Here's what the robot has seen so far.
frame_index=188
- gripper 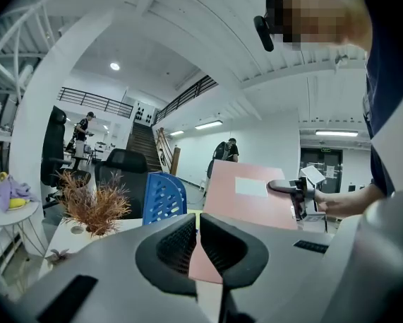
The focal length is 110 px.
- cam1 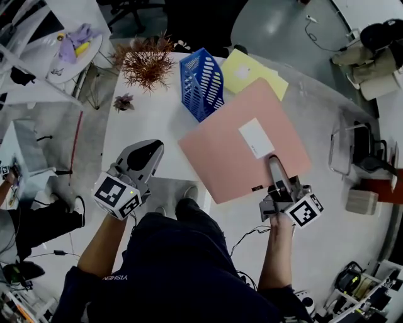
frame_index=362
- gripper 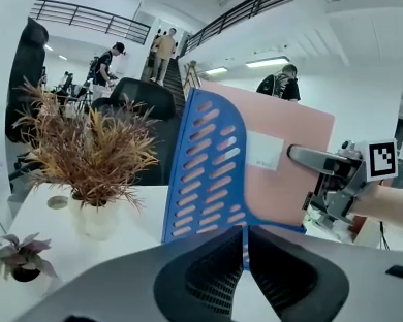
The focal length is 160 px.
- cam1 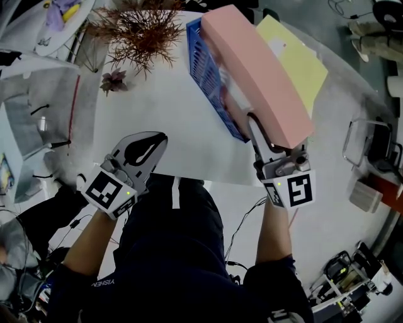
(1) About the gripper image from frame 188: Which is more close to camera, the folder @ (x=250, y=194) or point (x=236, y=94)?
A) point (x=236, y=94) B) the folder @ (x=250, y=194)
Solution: B
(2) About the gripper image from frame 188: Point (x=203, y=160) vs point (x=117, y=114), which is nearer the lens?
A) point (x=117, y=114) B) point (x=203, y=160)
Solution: B
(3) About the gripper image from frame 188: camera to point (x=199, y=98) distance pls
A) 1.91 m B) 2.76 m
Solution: B
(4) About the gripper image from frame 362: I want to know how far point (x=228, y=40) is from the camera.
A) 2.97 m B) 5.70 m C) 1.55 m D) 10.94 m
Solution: A
